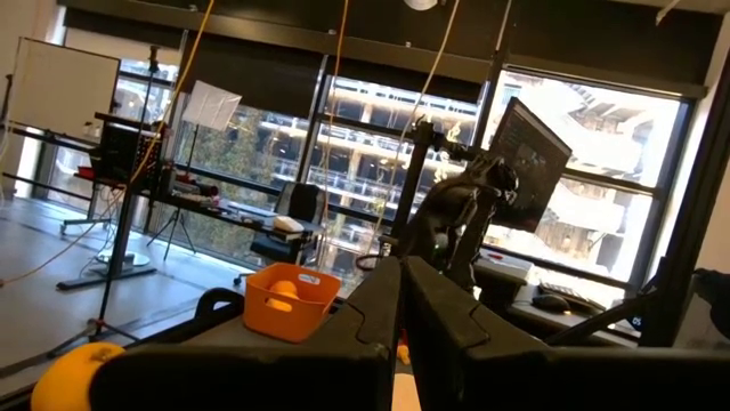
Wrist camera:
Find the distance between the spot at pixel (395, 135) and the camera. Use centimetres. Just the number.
326

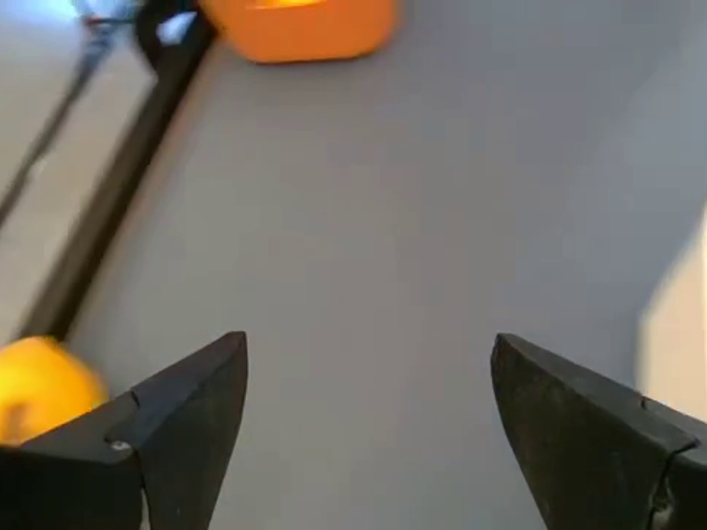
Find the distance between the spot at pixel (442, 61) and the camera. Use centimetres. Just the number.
32

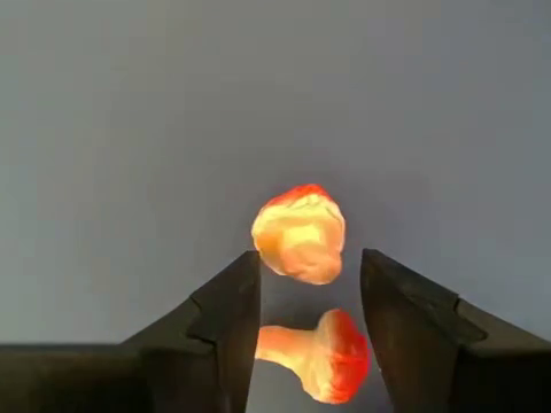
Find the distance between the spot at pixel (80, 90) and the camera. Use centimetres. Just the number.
11

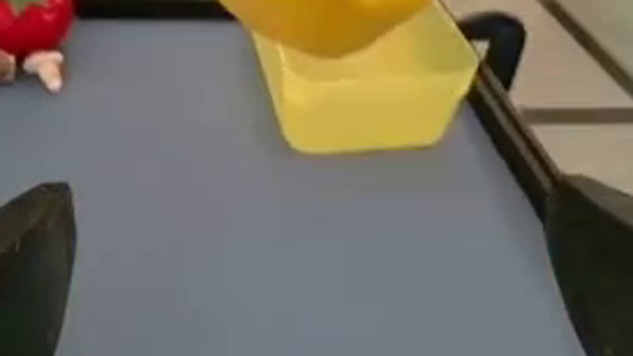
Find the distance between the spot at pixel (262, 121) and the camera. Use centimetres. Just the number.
53

